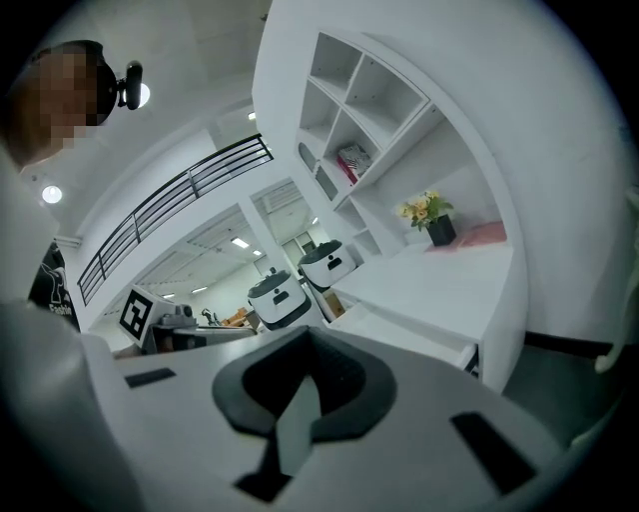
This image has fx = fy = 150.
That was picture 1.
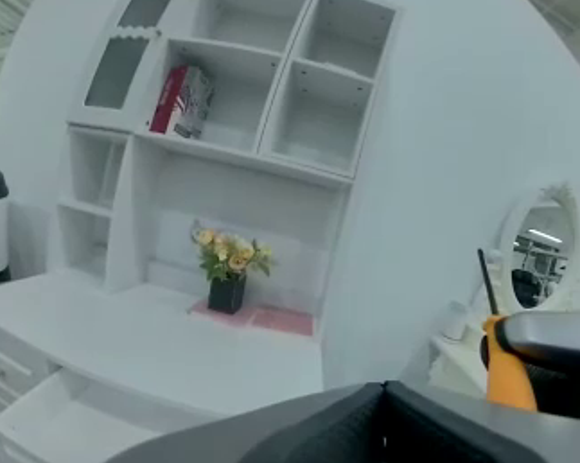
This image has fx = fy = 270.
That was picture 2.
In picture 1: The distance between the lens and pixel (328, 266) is 5 feet.
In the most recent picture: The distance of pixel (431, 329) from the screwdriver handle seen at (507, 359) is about 4 feet.
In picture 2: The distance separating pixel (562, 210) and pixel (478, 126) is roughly 2 feet.
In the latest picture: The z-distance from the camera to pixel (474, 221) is 3 feet.
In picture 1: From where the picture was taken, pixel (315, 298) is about 6 feet away.
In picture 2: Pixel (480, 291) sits 3 feet from the camera.
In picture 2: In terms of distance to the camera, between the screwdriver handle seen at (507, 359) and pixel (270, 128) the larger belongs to pixel (270, 128).
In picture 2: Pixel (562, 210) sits 3 feet from the camera.
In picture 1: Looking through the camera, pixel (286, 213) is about 14 feet away.
